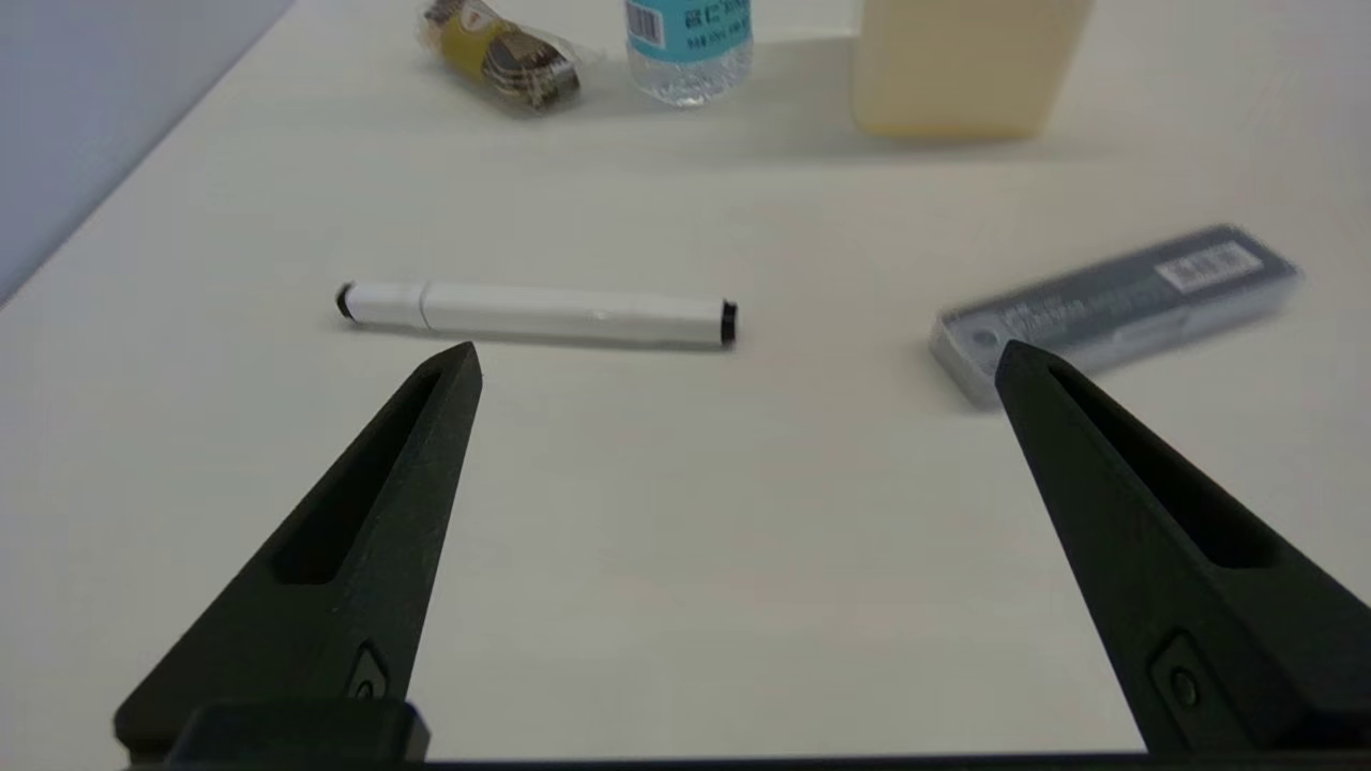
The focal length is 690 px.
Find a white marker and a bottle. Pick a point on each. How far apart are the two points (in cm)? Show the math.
White marker: at (497, 312), depth: about 25.5 cm
Bottle: at (688, 33), depth: about 33.2 cm
Offset across the image: about 16.0 cm
Depth offset = 33.2 - 25.5 = 7.7 cm
Straight-line distance = sqrt(offset across the image^2 + depth offset^2) = sqrt(16.0^2 + 7.7^2) = 17.8 cm
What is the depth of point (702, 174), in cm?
32.2
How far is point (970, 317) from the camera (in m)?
0.232
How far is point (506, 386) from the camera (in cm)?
24.7
